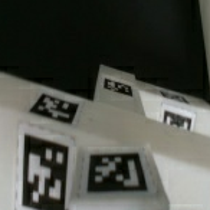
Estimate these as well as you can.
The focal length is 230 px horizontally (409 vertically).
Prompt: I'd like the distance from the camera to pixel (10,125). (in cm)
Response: 10.8 cm

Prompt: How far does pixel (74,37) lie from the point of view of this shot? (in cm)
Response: 19.0 cm

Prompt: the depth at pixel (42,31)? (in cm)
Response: 19.0 cm

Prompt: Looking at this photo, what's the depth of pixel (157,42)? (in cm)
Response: 18.9 cm

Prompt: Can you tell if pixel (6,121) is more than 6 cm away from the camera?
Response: Yes

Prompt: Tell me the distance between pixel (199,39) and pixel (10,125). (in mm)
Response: 150 mm

